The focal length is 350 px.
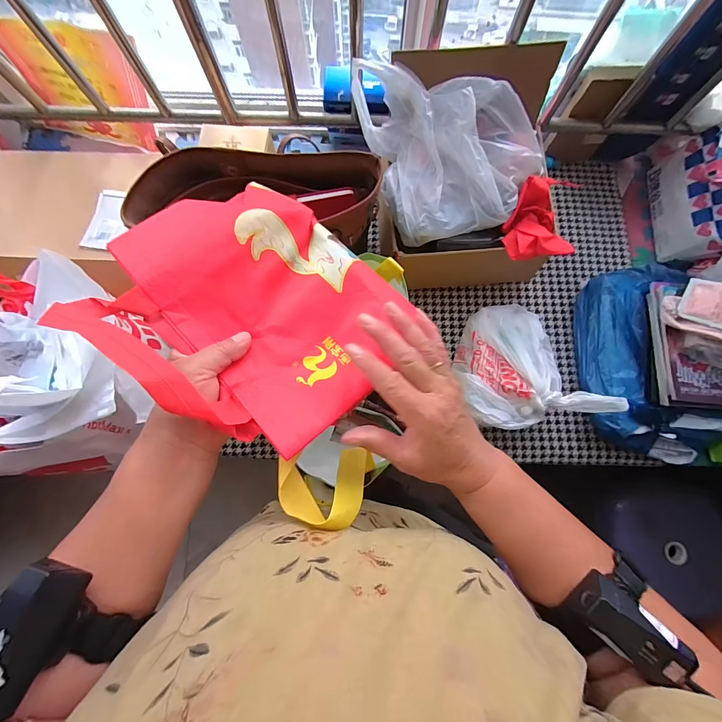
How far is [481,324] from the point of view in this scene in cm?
67.5

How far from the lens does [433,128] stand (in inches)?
22.02

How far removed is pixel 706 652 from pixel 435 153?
65.0 cm

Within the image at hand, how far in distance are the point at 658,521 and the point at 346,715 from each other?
1.08m

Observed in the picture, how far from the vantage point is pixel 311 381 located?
291 millimetres

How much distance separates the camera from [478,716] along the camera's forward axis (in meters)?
0.16

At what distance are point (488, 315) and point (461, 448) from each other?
47.6 cm

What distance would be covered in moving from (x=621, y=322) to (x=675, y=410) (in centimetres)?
18.3

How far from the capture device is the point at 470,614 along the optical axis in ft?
0.67

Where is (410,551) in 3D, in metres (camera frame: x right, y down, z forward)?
(0.035, 0.134, 0.245)

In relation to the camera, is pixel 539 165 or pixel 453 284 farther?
pixel 453 284

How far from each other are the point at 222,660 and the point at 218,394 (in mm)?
167

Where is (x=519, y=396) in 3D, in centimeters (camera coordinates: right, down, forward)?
(28.1, 6.3, 61.6)

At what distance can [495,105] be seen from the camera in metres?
0.57

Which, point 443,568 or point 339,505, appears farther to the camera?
point 339,505

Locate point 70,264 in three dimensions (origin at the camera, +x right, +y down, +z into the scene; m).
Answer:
(-0.341, -0.113, 0.409)

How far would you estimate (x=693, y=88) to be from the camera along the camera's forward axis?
618mm

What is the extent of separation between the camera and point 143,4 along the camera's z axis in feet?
2.02

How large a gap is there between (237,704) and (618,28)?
942 millimetres

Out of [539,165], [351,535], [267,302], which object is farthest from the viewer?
[539,165]

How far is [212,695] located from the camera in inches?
6.31

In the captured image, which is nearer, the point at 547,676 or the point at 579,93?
the point at 547,676

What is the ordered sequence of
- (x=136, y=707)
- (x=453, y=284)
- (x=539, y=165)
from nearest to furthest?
(x=136, y=707) → (x=539, y=165) → (x=453, y=284)
